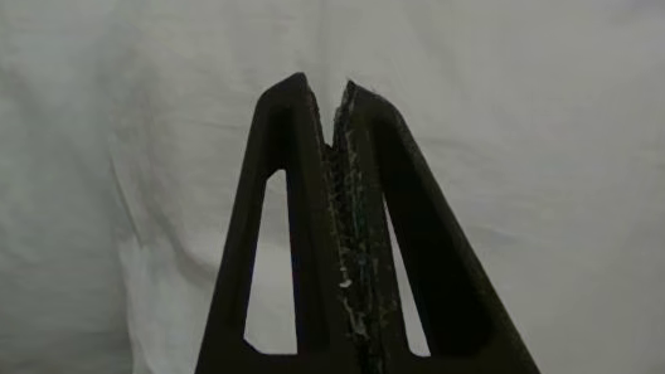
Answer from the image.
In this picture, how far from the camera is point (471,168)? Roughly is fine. 0.41 meters
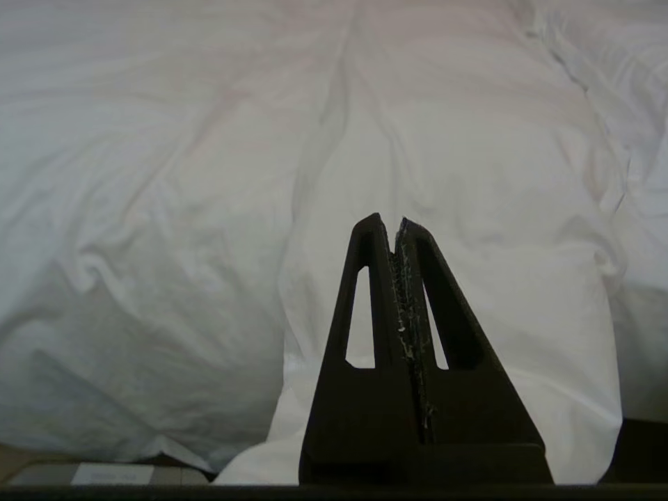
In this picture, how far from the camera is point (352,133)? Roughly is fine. 0.49 meters
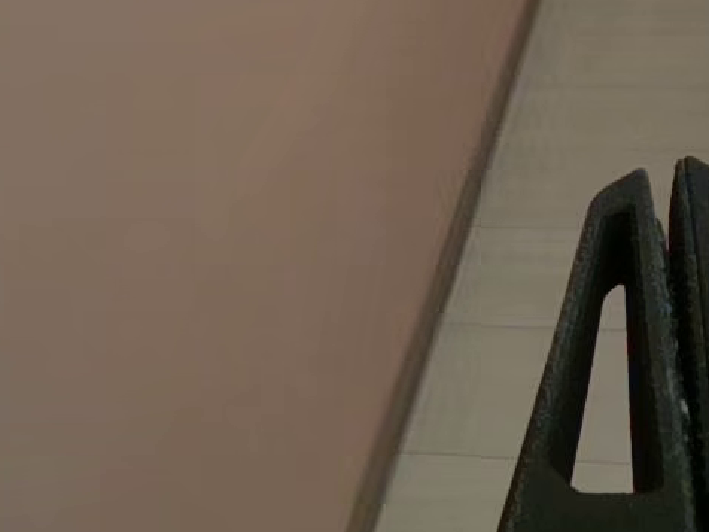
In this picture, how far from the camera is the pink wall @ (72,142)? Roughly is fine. 0.53 meters
